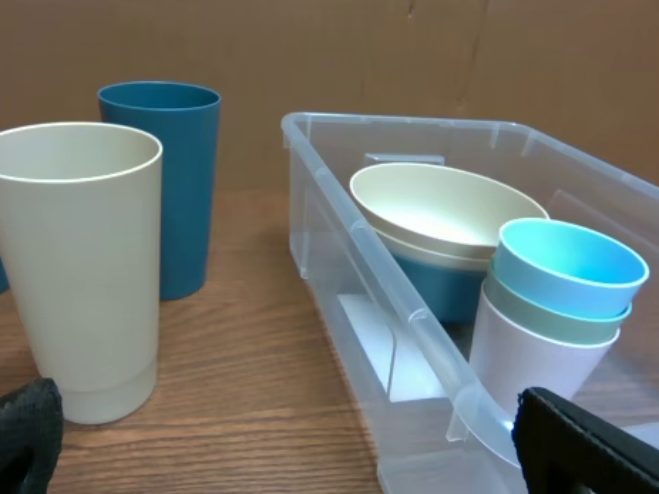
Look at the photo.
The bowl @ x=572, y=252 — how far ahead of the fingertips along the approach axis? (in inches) roughly 7.2 in
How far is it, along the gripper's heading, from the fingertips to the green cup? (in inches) roughly 5.0 in
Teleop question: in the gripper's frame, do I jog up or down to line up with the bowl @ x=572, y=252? down
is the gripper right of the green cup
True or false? false
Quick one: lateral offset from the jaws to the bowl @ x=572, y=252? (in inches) right 6.9 in
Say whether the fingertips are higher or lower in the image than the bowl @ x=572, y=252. lower
